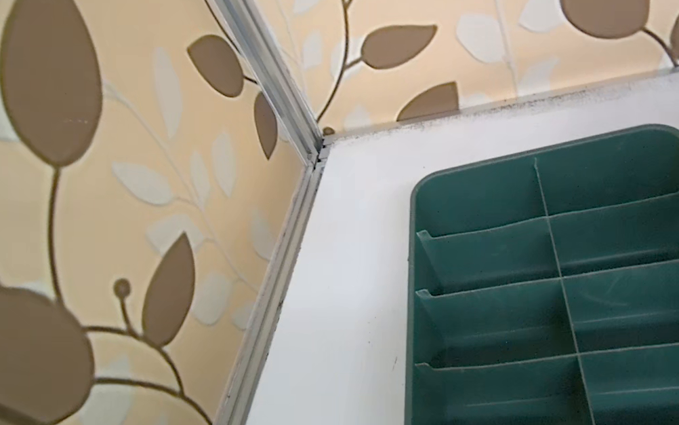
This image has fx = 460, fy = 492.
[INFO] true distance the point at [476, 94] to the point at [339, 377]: 0.407 m.
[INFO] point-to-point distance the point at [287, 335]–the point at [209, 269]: 0.117 m.
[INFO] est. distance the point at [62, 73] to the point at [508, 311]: 0.406 m.
